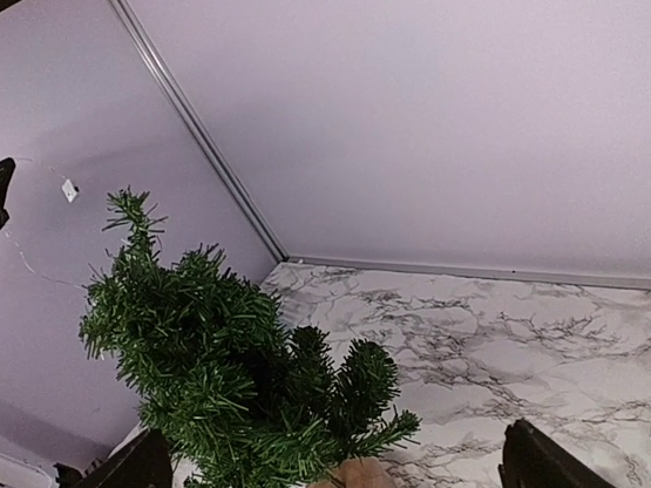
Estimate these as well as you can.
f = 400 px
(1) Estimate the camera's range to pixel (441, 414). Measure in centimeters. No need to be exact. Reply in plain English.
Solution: Relative to the camera, pixel (441, 414) sits at a depth of 50 cm.
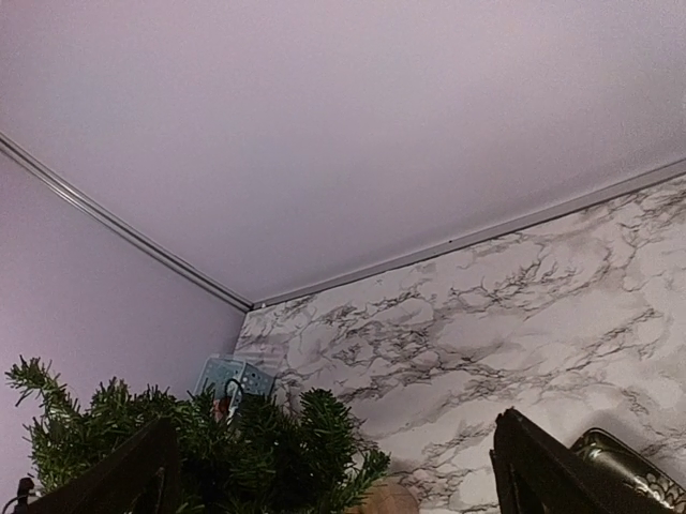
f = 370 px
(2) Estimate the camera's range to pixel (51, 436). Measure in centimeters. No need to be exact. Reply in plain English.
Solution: Relative to the camera, pixel (51, 436) sits at a depth of 20 cm.
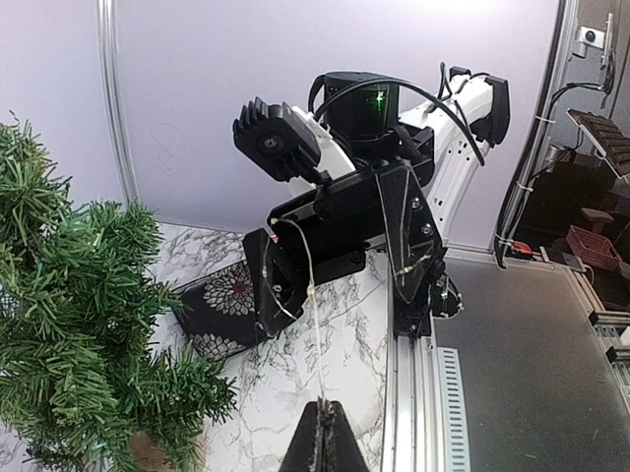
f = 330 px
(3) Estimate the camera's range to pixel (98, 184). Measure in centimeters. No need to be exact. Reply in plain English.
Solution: Relative to the camera, pixel (98, 184) sits at a depth of 73 cm.
